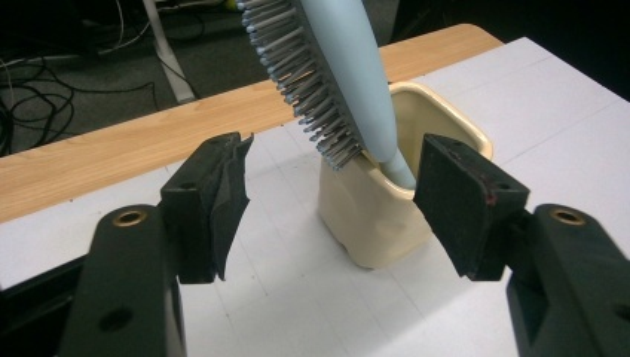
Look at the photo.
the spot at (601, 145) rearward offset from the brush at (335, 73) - 23.5 centimetres
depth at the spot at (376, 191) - 17.2 centimetres
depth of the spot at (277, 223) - 27.0 centimetres
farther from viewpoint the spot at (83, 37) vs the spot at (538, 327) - the spot at (83, 37)
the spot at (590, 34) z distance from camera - 53.1 centimetres
